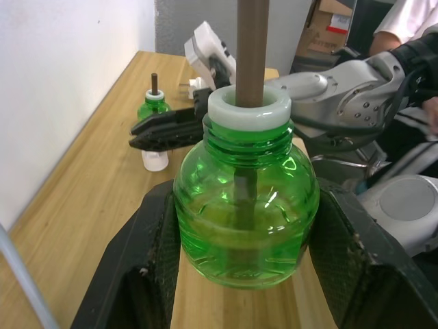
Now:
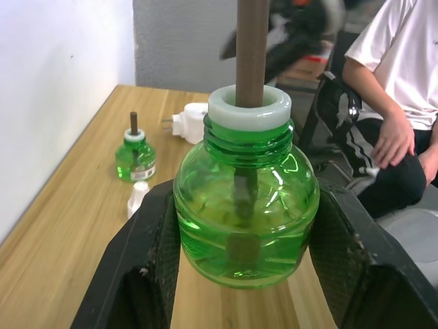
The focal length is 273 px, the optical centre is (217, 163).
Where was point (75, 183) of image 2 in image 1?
[102, 136]
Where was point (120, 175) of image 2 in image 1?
hidden
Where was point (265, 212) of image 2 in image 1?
moved
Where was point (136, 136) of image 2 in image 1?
[156, 95]
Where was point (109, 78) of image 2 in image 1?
[131, 44]
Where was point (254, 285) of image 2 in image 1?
on the gripper
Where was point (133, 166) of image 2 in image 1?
hidden
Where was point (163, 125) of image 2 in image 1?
[180, 89]
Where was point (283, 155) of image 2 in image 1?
on the gripper
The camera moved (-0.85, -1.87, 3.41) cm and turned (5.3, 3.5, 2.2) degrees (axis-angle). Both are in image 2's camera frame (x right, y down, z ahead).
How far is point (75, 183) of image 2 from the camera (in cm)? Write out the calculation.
In image 1: (102, 136)
Lens distortion: small
With the camera's turn undone = (102, 136) rotated by (-5.3, -3.5, -2.2) degrees = (82, 166)
Disparity in y = 166 - 183 = -17 px
Pixels from centre = 166 - 163 = 3 px
Depth = (focal length × move down - pixels from centre × move ahead) / disparity = (273 × (-1.87) - 3 × 3.41) / (-17) = (-510.51 - 10.23) / (-17) = -520.74 / (-17) = 30.6 cm
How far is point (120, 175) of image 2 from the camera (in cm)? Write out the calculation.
In image 1: hidden, so can't triangulate
Estimated depth ≈ 31.1 cm
